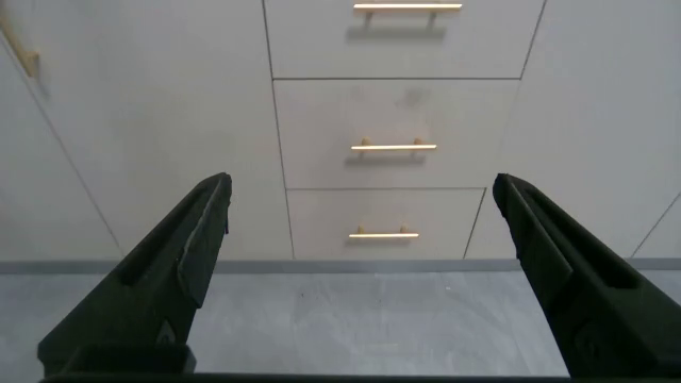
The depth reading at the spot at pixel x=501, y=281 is 882mm.
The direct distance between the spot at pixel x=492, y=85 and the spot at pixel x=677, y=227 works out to 673mm.
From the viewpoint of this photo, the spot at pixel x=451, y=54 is 566mm away.
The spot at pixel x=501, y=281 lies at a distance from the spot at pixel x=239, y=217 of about 669mm.
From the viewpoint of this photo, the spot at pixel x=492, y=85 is 601mm away.
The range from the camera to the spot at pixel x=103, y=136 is 654mm.
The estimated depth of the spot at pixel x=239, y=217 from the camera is 797mm.
